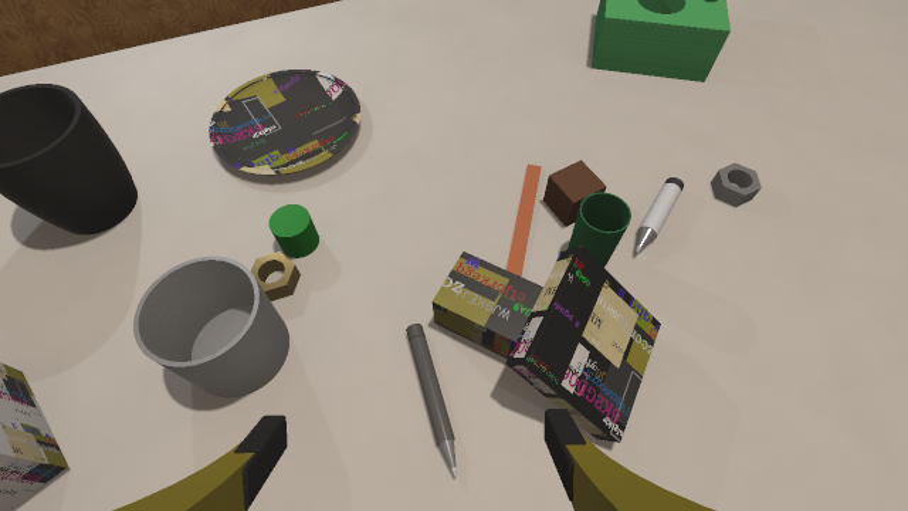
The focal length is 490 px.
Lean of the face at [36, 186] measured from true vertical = 2°
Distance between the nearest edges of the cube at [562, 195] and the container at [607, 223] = 13 millimetres
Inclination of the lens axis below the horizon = 58°
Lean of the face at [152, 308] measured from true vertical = 1°
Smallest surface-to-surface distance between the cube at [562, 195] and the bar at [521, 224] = 7 millimetres
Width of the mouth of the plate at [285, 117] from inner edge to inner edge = 136 millimetres
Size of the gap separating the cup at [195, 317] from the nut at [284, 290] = 5 millimetres
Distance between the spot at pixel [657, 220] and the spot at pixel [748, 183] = 101 millimetres
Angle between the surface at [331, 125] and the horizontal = 0°
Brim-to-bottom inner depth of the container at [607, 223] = 51 millimetres
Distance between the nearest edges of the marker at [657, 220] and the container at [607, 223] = 20 millimetres
